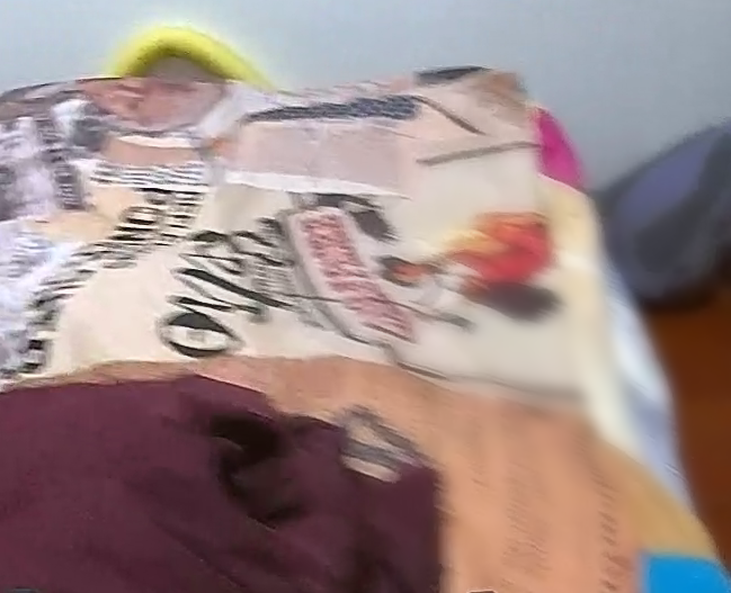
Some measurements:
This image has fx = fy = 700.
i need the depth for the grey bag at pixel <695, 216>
1313 mm.
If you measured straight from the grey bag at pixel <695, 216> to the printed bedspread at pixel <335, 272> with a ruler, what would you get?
1035 mm.
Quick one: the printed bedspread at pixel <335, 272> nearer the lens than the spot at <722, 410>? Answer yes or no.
Yes.
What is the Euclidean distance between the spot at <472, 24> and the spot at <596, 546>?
1341 mm.
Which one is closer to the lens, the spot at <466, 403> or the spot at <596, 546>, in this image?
The spot at <596, 546>.
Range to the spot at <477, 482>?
320 mm.
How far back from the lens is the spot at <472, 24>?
1434 mm.
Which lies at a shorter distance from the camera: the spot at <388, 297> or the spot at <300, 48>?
The spot at <388, 297>.
